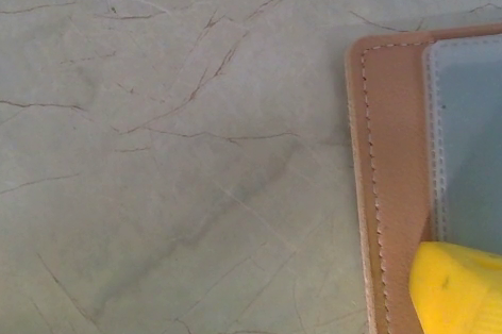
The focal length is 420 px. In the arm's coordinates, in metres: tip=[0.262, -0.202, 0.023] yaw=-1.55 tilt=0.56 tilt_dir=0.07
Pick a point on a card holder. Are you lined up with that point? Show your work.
Card holder: at (484, 80)
Where the gripper would land: (202, 258)
Gap right in the image ≈ 0.062 m
Gap up in the image ≈ 0.041 m
Image right, in the arm's axes = (cos(yaw), sin(yaw)) = (cos(-1.55), sin(-1.55)) = (0.021, -1.000)
Image up, in the arm's axes = (-sin(yaw), cos(yaw)) = (1.000, 0.021)
Move = gap right · image right + gap up · image up = 0.062 · (0.021, -1.000) + 0.041 · (1.000, 0.021) = (0.042, -0.061) m
New position = tip + move = (0.262, -0.202) + (0.042, -0.061) = (0.304, -0.263) m
Distance to move = √(0.042² + (-0.061)²) = 0.074 m
Lined up (within 0.02 m)? 0.074 ≥ 0.02, so no
